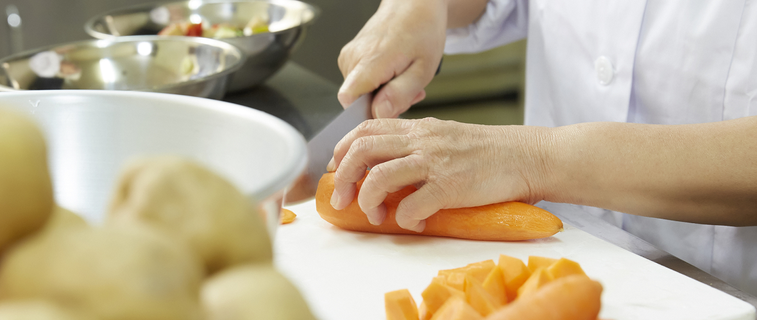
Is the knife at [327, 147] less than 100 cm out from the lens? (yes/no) Yes
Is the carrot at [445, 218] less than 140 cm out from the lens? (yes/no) Yes
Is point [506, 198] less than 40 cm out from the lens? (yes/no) No
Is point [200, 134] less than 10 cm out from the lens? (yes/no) No
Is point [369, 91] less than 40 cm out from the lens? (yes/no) No
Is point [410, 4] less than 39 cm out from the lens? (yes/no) No
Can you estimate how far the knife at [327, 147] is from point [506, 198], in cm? 14.6 cm
